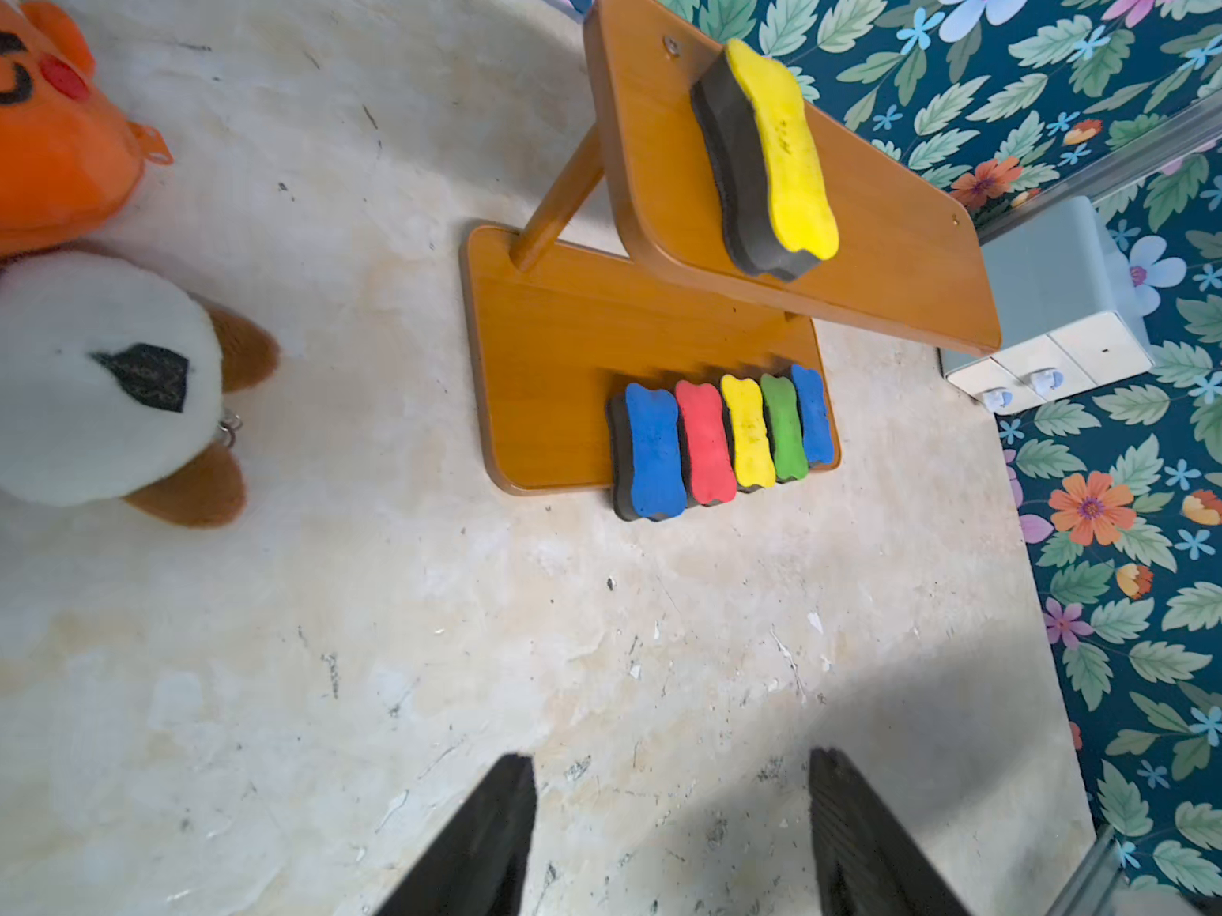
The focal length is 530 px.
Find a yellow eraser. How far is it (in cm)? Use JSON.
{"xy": [740, 390], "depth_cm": 35.0}
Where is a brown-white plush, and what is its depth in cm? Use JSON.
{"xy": [92, 363], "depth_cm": 15.7}
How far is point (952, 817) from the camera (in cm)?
45.3
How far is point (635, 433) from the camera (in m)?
0.287
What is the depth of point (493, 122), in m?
0.310
